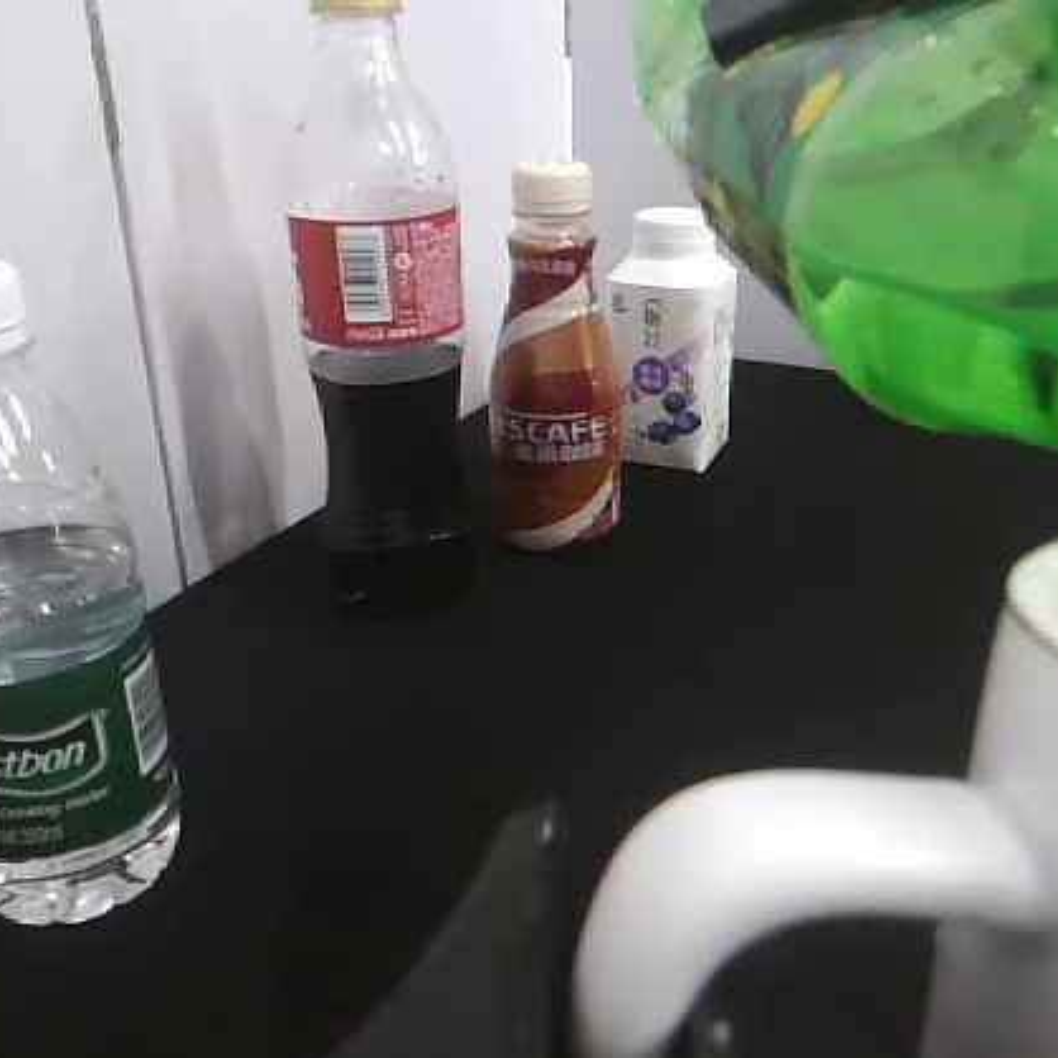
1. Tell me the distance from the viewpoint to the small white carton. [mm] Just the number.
616
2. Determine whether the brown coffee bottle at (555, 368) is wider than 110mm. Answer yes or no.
No.
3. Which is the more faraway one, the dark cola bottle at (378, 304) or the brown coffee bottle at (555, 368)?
brown coffee bottle
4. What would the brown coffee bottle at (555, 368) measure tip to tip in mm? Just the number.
161
